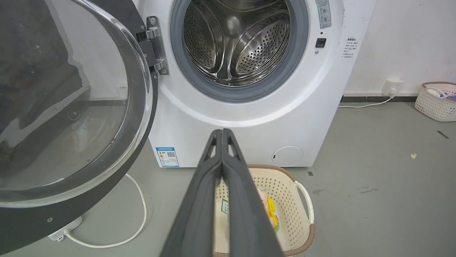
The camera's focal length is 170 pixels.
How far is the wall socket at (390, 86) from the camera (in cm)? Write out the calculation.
Actual size ≈ 10.6 cm
Edges: (383, 86), (401, 88)
Size in the image = √((401 − 383)² + (88 − 86)²) = 18 px
Distance = focal length × actual size / size in the image = 170 × 10.6 / 18 = 100.1 cm
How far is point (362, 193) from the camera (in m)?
0.62
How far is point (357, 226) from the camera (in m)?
0.53
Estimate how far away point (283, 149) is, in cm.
62.2
